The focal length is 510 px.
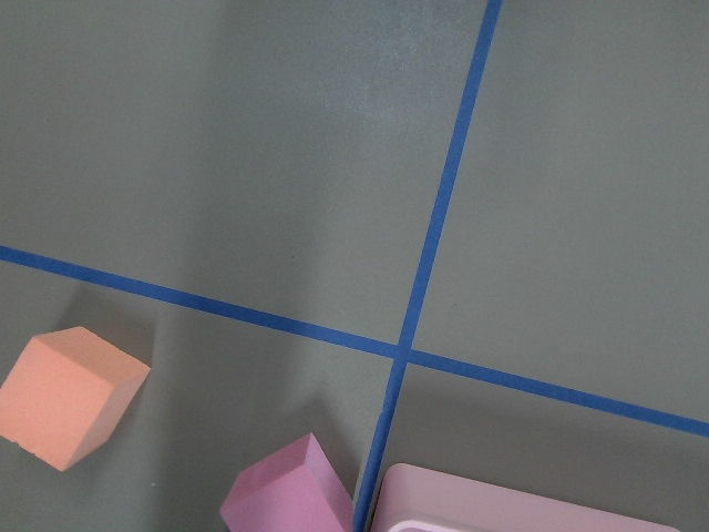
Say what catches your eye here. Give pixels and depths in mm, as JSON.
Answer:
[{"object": "orange cube", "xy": [69, 394], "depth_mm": 310}, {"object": "magenta cube", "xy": [289, 488], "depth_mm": 311}]

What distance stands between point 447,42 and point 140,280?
27.8 centimetres

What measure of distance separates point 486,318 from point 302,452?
15.8 centimetres

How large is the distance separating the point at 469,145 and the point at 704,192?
6.85 inches

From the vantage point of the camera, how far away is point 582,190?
0.368 meters

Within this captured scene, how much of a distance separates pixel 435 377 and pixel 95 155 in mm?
291

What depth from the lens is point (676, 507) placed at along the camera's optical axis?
373mm

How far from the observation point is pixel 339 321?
0.368 m

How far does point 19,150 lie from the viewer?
1.193ft

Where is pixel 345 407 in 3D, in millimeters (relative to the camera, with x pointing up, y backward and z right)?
(-103, -369, -7)

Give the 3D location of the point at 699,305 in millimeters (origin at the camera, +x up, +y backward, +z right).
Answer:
(-30, -370, 251)

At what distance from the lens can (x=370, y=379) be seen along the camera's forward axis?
36.9 centimetres

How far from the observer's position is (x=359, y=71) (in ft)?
1.196

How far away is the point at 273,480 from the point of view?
1.028ft

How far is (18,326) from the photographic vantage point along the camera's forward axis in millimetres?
367

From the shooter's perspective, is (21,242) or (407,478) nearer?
(407,478)
